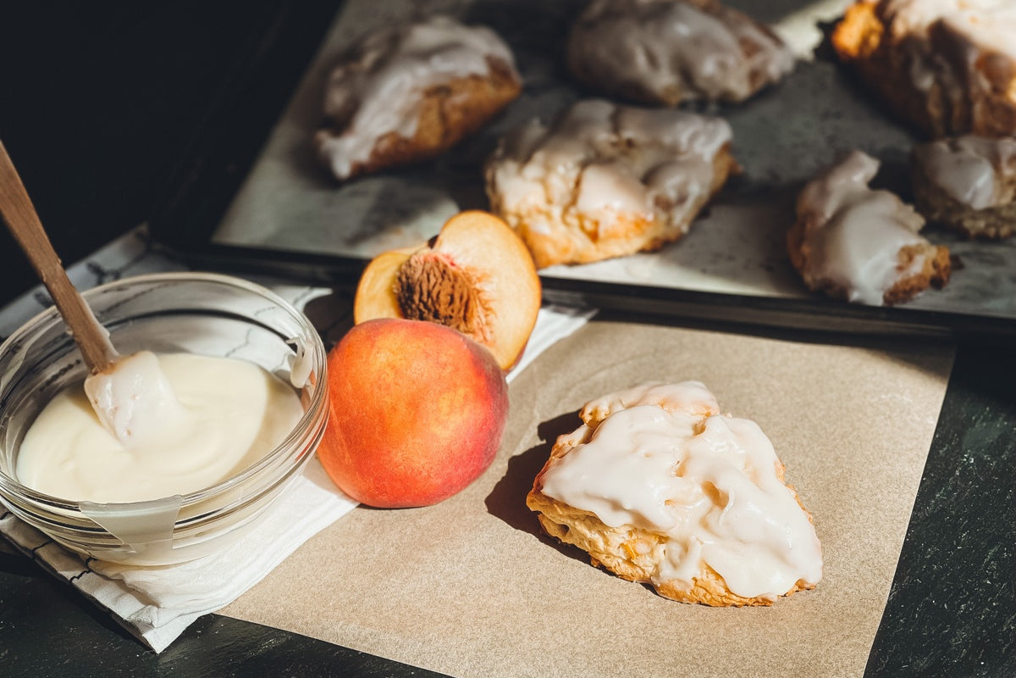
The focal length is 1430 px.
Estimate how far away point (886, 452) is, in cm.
55.8
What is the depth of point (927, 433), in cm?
56.3
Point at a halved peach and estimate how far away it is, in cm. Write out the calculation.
Pixel: (461, 284)
Edge pixels: (362, 275), (539, 291)
Size in pixels = sqrt((539 - 362)**2 + (291 - 275)**2) = 178 px
True size ~ 7.3 cm
Distance = focal length * true size / size in pixels = 1430 * 7.3 / 178 = 58.6 cm
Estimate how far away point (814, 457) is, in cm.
56.1
